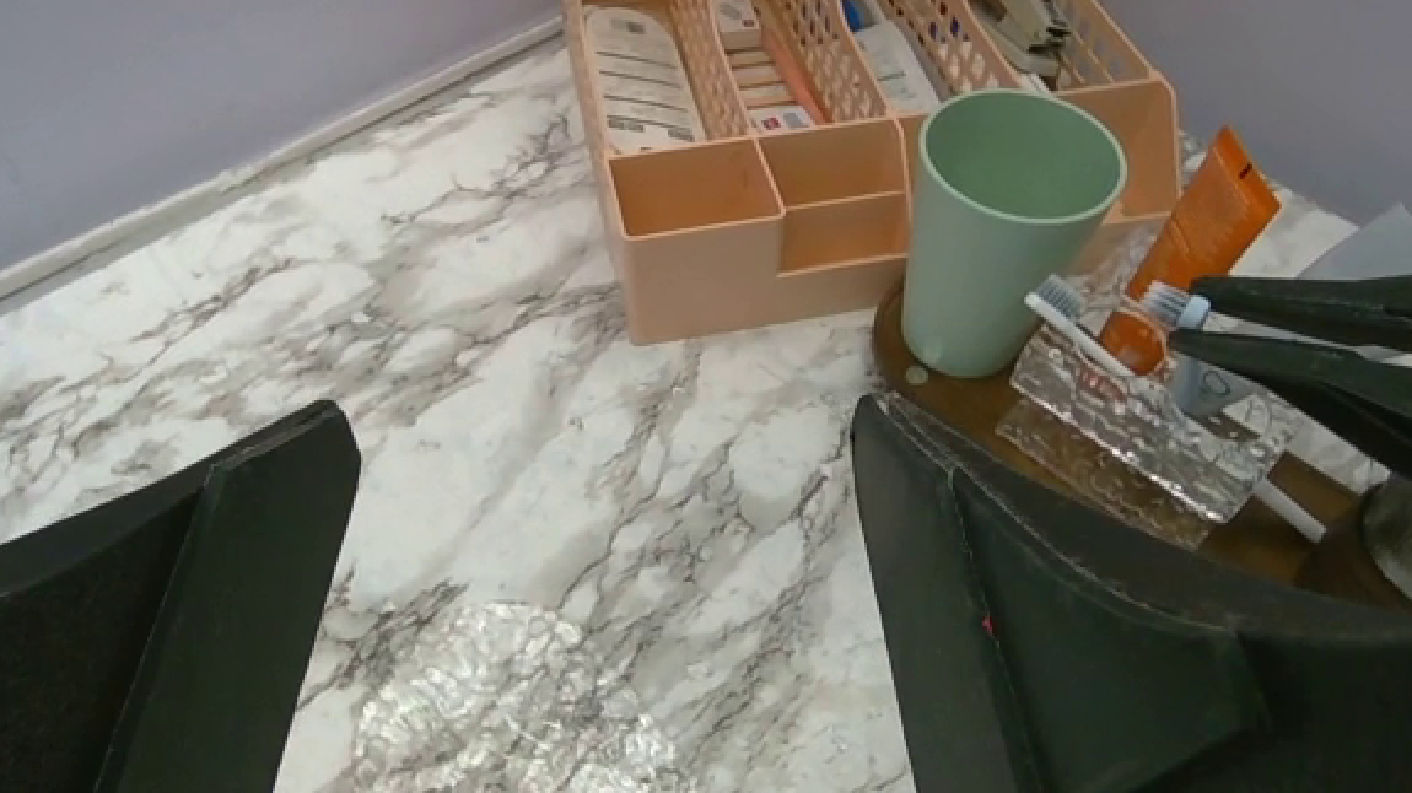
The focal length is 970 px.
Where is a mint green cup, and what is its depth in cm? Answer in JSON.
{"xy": [1008, 227], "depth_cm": 39.2}
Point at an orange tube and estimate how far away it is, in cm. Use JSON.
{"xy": [1199, 227], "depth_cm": 38.9}
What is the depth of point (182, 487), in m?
0.10
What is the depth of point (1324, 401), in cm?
27.0
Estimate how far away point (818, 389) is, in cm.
52.3
